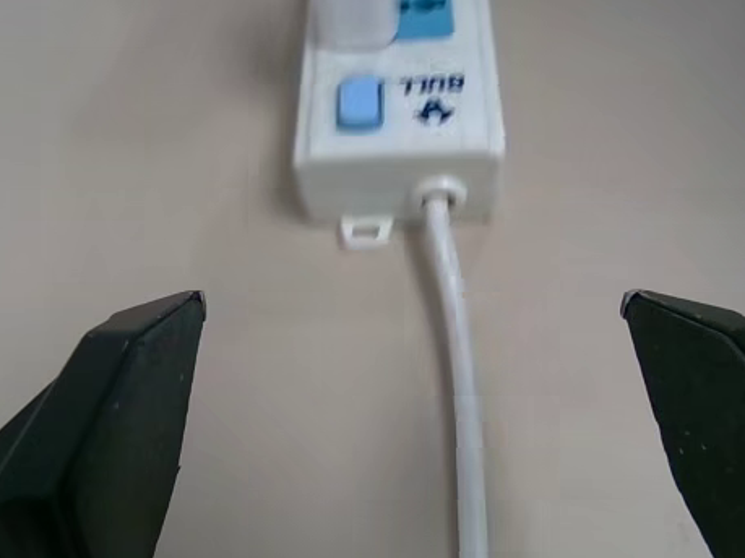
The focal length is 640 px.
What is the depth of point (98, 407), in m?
0.066
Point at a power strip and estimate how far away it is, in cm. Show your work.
Location: (396, 119)
Edge pixels: (304, 61), (495, 61)
Size in pixels = 495 - 304 = 191 px
Real size: about 5.6 cm
Distance = focal length * real size / size in pixels = 640 * 5.6 / 191 = 18.8 cm
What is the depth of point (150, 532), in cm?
7.7
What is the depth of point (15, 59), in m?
0.247
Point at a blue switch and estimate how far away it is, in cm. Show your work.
Location: (361, 94)
Edge pixels: (338, 103), (382, 103)
Size in pixels = 382 - 338 = 44 px
Real size: about 1.2 cm
Distance = focal length * real size / size in pixels = 640 * 1.2 / 44 = 17.5 cm
